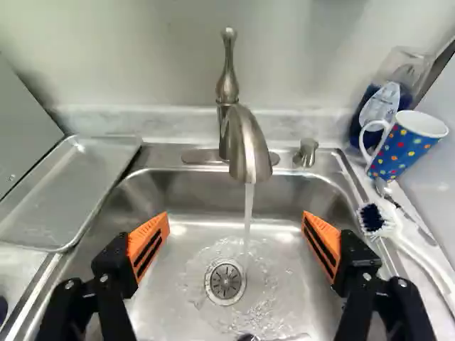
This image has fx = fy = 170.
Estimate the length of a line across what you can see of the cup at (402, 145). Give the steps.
Actual span ≈ 10.3 cm
Edges: (381, 120), (415, 160)
Span in pixels = sqrt((415 - 381)^2 + (160 - 120)^2) = 52 px
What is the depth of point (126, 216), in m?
0.41
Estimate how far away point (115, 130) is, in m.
0.49
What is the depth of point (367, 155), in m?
0.39
